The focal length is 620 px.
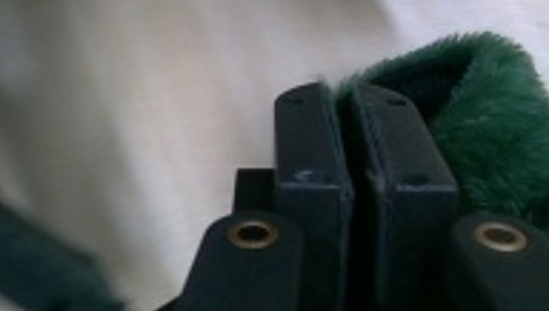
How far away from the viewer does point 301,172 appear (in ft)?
0.239

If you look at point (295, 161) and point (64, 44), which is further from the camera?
point (64, 44)

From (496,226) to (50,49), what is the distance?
100mm

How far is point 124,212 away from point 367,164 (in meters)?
0.059

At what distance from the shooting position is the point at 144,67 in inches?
5.05

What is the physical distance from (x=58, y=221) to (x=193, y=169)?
27 millimetres

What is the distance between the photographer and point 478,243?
0.065 meters

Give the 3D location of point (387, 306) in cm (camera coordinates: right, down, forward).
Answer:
(1.3, 1.7, 7.4)

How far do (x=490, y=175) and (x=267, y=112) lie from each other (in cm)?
5.2

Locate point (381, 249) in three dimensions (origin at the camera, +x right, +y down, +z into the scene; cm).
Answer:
(1.2, 1.0, 7.1)

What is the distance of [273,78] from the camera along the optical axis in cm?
12.6

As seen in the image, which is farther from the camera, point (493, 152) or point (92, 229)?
point (92, 229)

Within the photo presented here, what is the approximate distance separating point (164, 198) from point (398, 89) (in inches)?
1.96

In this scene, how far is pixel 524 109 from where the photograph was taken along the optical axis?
83 mm

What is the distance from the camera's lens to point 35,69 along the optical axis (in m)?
0.130

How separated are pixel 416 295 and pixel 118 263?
63mm

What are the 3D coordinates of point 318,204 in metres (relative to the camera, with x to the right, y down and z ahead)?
(0.005, 0.005, 0.071)

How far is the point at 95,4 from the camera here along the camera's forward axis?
0.437 ft

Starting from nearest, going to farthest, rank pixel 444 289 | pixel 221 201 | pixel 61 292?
pixel 444 289, pixel 61 292, pixel 221 201

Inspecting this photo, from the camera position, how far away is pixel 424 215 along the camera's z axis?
6.9 cm

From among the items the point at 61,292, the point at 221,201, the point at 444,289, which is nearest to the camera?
the point at 444,289

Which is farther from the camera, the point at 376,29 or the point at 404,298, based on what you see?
the point at 376,29

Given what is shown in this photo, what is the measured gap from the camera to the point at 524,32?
0.124 m
